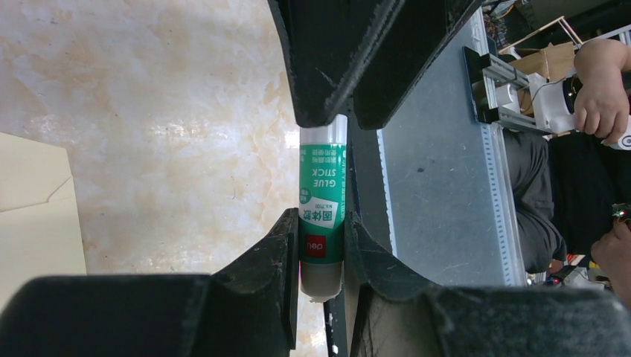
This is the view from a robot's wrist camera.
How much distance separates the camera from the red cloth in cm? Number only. red cloth not found
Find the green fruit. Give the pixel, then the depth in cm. not found
Taking depth into account, what's the distance between the spot at 169,187 and the spot at 449,253 in cm? Number only. 43.8
